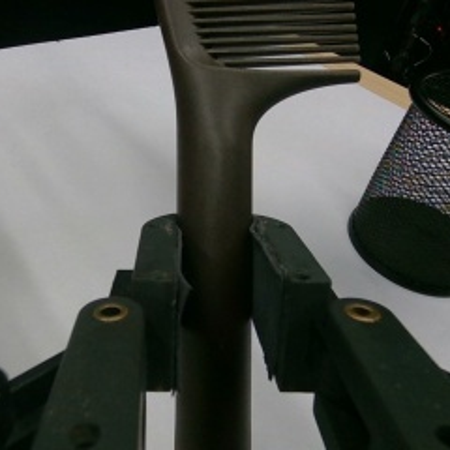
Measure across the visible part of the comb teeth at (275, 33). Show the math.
Physical size ≈ 3.5 cm
Edge pixels: (199, 33), (355, 33)
Size in the image = 355 - 199 = 156 px
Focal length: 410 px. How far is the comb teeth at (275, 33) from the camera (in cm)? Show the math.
Depth = focal length · physical size / size in the image = 410 · 3.5 / 156 = 9.2 cm
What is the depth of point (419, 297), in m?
0.23
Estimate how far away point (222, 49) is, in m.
0.09
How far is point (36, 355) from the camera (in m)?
0.19
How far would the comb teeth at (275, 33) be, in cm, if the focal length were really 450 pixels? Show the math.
Depth = focal length · physical size / size in the image = 450 · 3.5 / 156 = 10.1 cm
